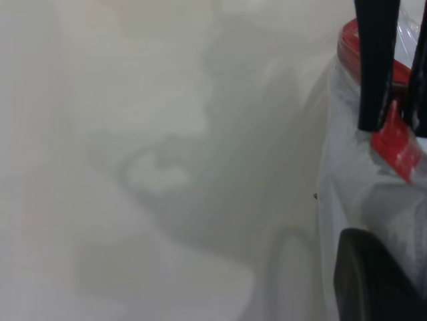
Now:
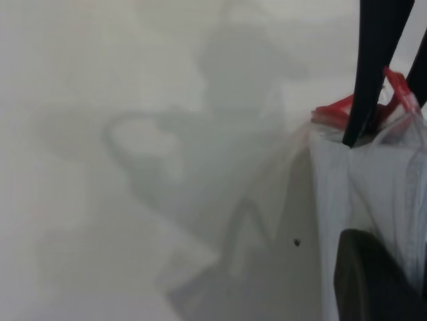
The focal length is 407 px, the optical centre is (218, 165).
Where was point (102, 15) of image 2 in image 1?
[72, 25]
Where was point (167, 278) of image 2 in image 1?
[190, 263]
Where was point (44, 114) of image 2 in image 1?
[39, 135]
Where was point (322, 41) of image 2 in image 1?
out of view
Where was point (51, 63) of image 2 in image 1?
[35, 85]
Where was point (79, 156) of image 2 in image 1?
[81, 166]
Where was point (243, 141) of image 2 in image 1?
[238, 110]
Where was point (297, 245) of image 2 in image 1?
[316, 199]
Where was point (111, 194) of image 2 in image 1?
[119, 195]
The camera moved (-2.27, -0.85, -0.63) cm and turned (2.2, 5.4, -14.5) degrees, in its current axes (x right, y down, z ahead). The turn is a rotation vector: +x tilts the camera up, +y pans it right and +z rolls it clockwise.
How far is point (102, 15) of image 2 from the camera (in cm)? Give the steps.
In image 1: (72, 25)
Lens distortion: small
With the camera's turn undone = (72, 25) rotated by (-2.2, -5.4, 14.5) degrees = (69, 0)
Disparity in x = 69 - 102 = -33 px
Pixels from centre = 69 - 218 = -149 px
Depth = (focal length * move right - pixels from centre * move ahead) / disparity = (407 * (-2.27) - (-149) * (-0.63)) / (-33) = (-923.89 - 93.87) / (-33) = -1017.76 / (-33) = 30.8 cm
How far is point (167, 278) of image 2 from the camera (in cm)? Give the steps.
In image 1: (190, 263)
Lens distortion: small
With the camera's turn undone = (190, 263) rotated by (-2.2, -5.4, 14.5) degrees = (125, 266)
Disparity in x = 125 - 167 = -42 px
Pixels from centre = 125 - 218 = -93 px
Depth = (focal length * move right - pixels from centre * move ahead) / disparity = (407 * (-2.27) - (-93) * (-0.63)) / (-42) = (-923.89 - 58.59) / (-42) = -982.48 / (-42) = 23.4 cm
